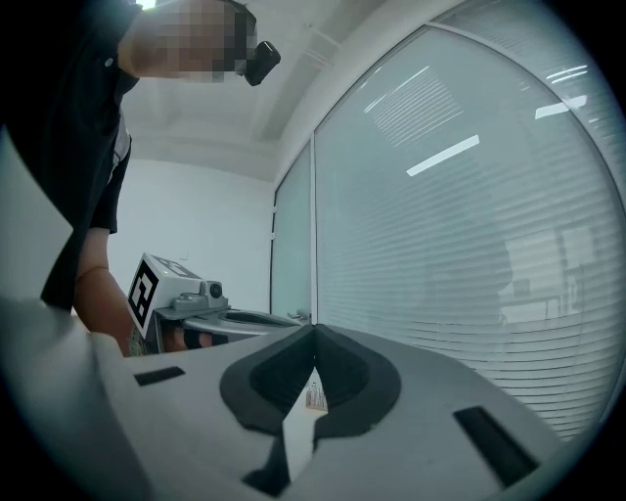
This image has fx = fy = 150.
Estimate how far from the lens point <323, 153> is. (Unit: centimetres) Reply in plain English.
The z-distance from the camera to point <323, 153> is 84.9 centimeters.

Of the two, point <428, 330> and point <240, 190>, which one is farther back? Reply in plain English.
In terms of distance to the camera, between point <428, 330> and point <240, 190> the larger belongs to point <240, 190>.

Less than 20 centimeters from the camera: is that where point <445, 234> is? (Y/N)
N

Give me the depth of point <324, 222>. (Unit: centimetres) Reply in plain English.
From the viewpoint of this photo, point <324, 222> is 76.5 centimeters away.

